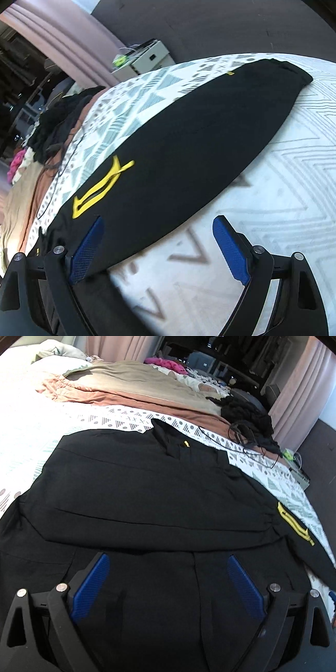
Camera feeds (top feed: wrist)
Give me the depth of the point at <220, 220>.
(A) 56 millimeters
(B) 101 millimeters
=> B
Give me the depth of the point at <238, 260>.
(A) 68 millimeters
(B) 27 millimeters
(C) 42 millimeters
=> A
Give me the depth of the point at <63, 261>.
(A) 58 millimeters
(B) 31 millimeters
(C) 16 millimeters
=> A
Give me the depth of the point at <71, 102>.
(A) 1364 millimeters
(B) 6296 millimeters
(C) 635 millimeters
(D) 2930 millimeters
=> C
